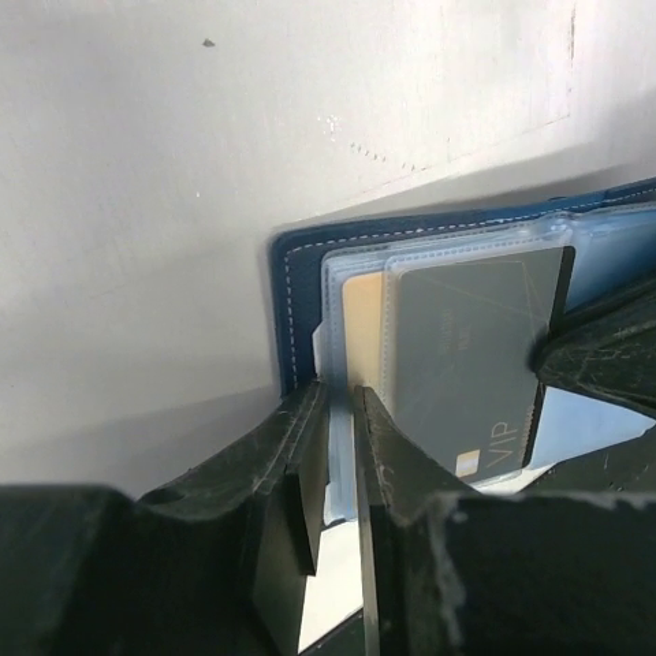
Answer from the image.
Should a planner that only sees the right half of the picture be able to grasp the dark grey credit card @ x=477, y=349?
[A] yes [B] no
A
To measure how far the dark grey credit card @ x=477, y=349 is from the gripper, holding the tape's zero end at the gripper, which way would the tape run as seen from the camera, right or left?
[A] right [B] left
A
